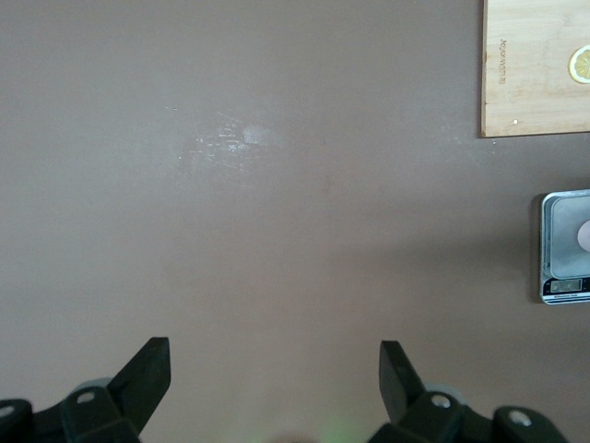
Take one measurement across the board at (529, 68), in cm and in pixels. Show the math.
Actual size ≈ 14.0 cm
Opposite edges: (482, 68), (568, 68)
Size in pixels = 568 - 482 = 86 px
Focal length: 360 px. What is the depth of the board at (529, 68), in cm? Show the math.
Depth = focal length · actual size / size in pixels = 360 · 14.0 / 86 = 58.6 cm
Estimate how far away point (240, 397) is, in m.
0.696
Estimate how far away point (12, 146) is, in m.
0.623
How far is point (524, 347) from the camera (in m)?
0.676
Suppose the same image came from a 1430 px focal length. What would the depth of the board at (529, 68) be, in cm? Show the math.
Depth = focal length · actual size / size in pixels = 1430 · 14.0 / 86 = 232.8 cm
